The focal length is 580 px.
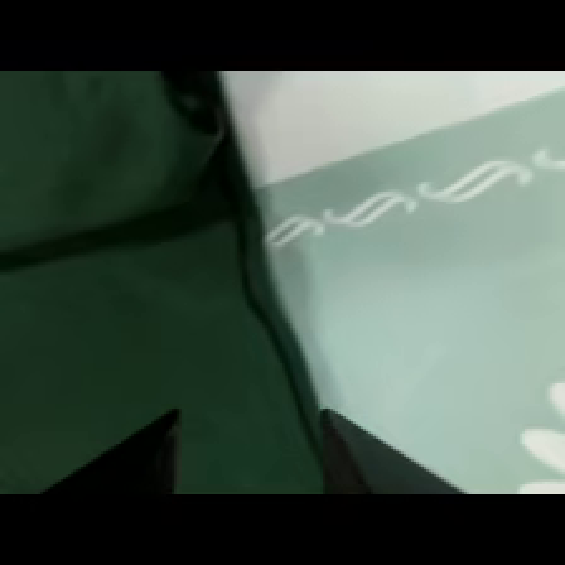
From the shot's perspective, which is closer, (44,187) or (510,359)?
(510,359)

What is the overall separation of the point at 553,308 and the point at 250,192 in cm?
11.6

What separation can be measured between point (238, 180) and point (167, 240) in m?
0.047

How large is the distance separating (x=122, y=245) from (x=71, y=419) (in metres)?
0.120

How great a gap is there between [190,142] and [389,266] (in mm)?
96

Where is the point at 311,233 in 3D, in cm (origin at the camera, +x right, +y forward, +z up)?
(2.6, 22.3, 3.1)

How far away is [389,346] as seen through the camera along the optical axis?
0.221m

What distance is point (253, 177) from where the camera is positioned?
0.228m

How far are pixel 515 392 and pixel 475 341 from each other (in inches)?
0.86

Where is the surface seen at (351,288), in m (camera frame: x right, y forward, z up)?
(0.041, 0.221, 0.010)

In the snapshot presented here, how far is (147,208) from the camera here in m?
0.259

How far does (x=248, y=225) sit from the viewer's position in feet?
0.775

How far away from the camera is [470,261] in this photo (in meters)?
0.195

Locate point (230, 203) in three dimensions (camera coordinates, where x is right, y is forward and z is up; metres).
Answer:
(-0.006, 0.237, 0.045)

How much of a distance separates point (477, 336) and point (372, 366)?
1.67 inches

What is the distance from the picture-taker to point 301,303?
235 mm

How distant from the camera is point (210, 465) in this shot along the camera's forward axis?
0.955 ft

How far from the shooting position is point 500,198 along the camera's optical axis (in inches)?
7.24

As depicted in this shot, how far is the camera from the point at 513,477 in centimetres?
21.1

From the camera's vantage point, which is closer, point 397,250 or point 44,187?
point 397,250
